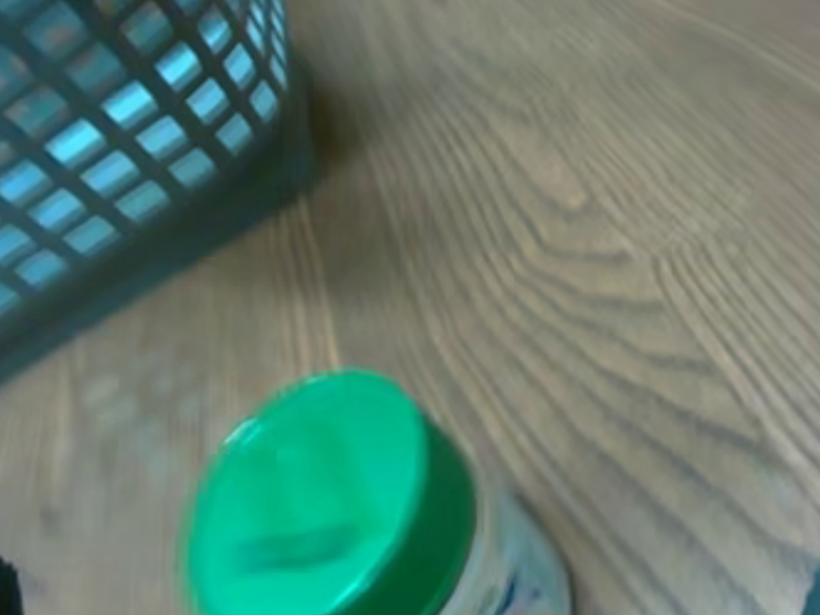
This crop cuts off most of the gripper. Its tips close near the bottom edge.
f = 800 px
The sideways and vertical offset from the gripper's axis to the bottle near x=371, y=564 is 0.01 m left and 0.04 m down.
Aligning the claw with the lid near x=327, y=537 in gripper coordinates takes 0.02 m left and 0.04 m down.
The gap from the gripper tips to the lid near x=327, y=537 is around 0.08 m.
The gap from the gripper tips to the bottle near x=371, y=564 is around 0.07 m.
